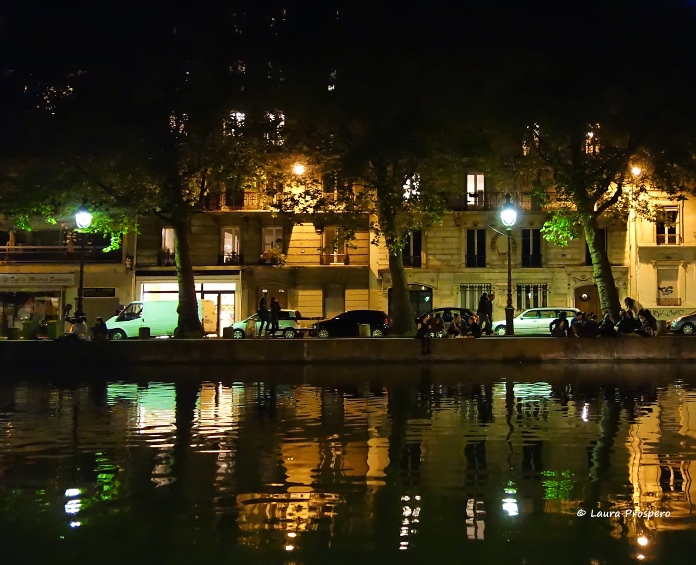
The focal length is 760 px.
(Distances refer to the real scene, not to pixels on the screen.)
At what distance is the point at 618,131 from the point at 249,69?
12.4m

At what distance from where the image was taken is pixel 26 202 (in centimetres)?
2703

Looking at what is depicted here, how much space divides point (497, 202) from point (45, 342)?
28.8 metres

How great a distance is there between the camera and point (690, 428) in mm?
9930

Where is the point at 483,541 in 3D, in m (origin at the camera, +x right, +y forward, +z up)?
(0.96, 5.38, -1.83)

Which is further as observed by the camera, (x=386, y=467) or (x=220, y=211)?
(x=220, y=211)

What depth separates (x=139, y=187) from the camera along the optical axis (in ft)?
89.8

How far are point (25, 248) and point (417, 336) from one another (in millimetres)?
29914

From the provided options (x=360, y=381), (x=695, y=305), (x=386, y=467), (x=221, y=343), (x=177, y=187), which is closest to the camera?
(x=386, y=467)

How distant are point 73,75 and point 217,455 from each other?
19926 millimetres

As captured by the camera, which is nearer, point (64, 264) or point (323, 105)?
point (323, 105)

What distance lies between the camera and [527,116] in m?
23.9

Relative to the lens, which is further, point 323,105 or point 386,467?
point 323,105

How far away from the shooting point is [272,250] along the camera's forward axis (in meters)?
44.0

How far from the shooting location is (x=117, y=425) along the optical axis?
35.4ft

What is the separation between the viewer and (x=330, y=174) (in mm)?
28344

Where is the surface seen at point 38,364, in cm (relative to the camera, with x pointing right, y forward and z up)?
(-910, 2238, -242)

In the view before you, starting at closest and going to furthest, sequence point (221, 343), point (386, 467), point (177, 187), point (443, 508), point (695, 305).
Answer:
1. point (443, 508)
2. point (386, 467)
3. point (221, 343)
4. point (177, 187)
5. point (695, 305)

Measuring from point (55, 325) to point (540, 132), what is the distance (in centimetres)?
2049

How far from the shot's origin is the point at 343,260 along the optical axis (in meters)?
44.4

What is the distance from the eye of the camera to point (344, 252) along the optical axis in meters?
44.9

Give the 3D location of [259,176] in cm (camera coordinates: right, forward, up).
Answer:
(-344, 2972, 414)

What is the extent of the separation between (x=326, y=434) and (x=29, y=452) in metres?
3.53
